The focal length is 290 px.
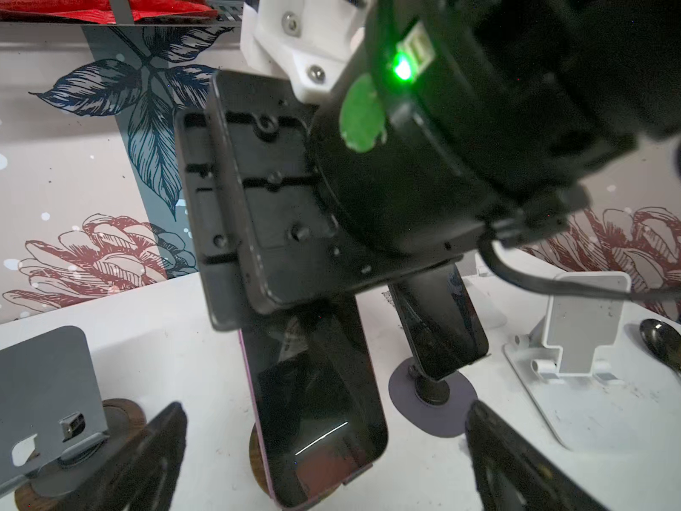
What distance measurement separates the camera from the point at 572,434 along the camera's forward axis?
0.270 meters

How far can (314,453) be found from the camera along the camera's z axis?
148 mm

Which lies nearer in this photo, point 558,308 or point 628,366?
point 558,308

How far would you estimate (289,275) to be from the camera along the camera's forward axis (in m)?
0.071

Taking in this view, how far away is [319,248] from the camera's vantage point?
3.06 inches

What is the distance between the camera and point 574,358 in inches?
11.16

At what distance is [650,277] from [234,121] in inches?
24.54

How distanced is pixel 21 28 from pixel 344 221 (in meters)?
0.524

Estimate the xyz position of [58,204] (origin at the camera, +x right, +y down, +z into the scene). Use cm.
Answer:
(-42.3, -7.1, 40.1)

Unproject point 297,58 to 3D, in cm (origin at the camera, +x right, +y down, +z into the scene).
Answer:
(-1.4, -5.7, 8.7)

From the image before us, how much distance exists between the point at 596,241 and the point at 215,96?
62.9cm

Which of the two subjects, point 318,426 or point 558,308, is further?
point 558,308

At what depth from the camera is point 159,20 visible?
271mm

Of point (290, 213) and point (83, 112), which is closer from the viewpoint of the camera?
point (290, 213)

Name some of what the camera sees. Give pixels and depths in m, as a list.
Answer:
- purple-cased phone [314,398]: 0.154 m

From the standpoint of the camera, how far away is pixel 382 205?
0.070m

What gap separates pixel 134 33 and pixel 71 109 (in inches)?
5.17

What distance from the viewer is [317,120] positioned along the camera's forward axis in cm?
8.2
